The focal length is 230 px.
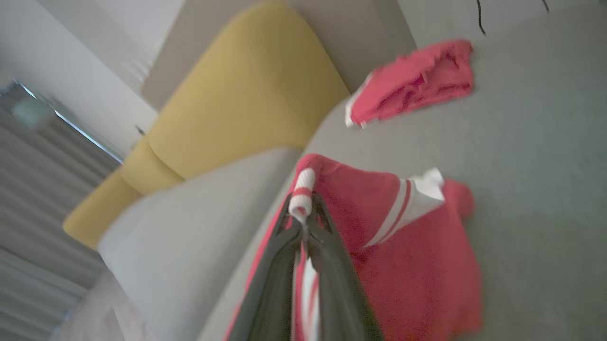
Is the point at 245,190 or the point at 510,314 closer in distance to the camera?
the point at 510,314

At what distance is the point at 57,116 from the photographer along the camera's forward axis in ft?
8.24

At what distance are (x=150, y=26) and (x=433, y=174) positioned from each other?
1.94 metres

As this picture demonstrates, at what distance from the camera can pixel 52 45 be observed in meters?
1.74

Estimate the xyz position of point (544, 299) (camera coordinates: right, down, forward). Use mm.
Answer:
(132, 65, 118)

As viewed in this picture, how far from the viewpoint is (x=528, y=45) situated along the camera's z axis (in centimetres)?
29.2

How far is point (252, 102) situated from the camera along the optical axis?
70.3 cm

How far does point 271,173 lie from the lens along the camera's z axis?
59.4cm

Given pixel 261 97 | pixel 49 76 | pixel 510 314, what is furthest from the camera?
pixel 49 76

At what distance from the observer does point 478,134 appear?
0.23 meters

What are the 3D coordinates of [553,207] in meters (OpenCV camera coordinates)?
(0.168, 0.018, 0.147)

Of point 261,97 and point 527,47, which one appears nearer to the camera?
point 527,47

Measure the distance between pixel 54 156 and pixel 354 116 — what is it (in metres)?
3.56

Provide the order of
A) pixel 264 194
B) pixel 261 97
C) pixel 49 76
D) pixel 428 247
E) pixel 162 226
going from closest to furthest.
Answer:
pixel 428 247, pixel 264 194, pixel 261 97, pixel 162 226, pixel 49 76

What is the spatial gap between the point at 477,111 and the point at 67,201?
3665 millimetres

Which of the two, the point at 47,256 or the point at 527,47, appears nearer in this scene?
the point at 527,47

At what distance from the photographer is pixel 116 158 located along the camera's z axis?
9.423 feet

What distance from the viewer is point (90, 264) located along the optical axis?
2.59 m

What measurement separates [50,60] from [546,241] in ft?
10.38

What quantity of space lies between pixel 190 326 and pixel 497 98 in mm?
576

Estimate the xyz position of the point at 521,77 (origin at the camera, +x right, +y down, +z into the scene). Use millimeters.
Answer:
(251, -118, 254)

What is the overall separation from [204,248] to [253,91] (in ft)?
1.47

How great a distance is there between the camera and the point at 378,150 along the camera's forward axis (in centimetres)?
30.6
